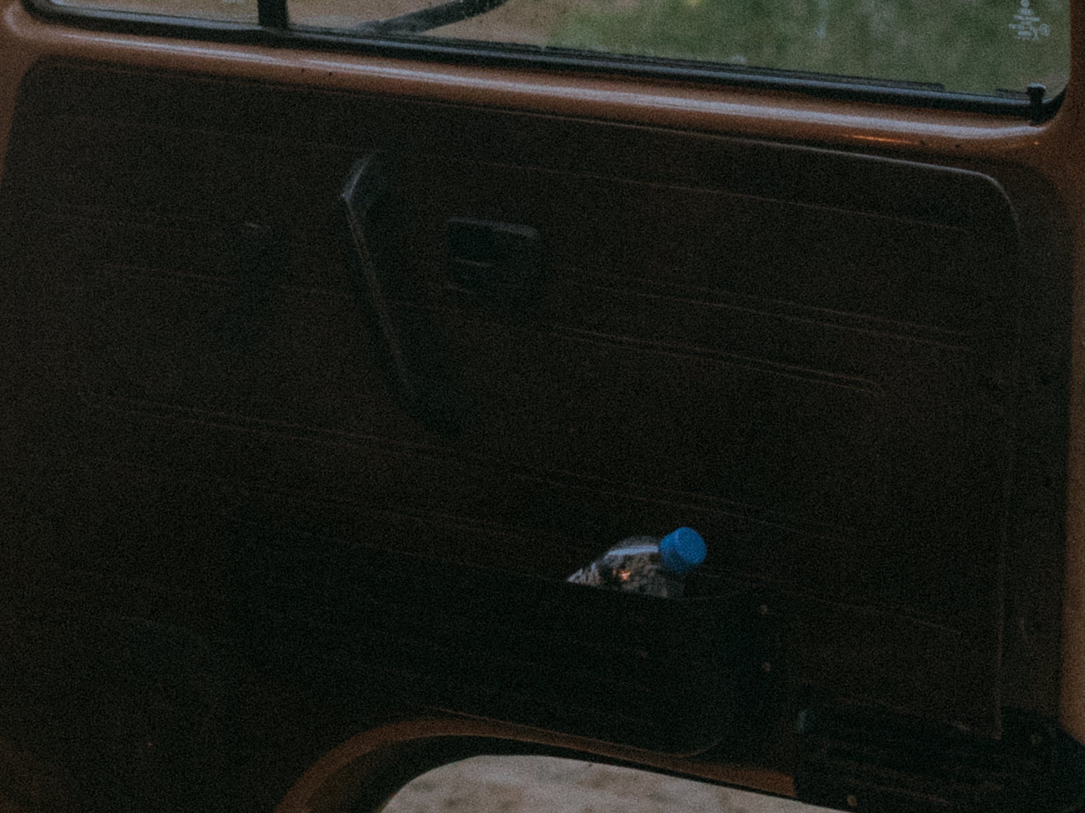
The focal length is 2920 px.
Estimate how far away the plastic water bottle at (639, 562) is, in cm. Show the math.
Edges: (572, 583), (707, 552)
Physical size: about 14.8 cm
Size in the image = sqrt((707 - 572)^2 + (583 - 552)^2) = 139 px
Distance = focal length * physical size / size in the image = 2920 * 14.8 / 139 = 310.9 cm
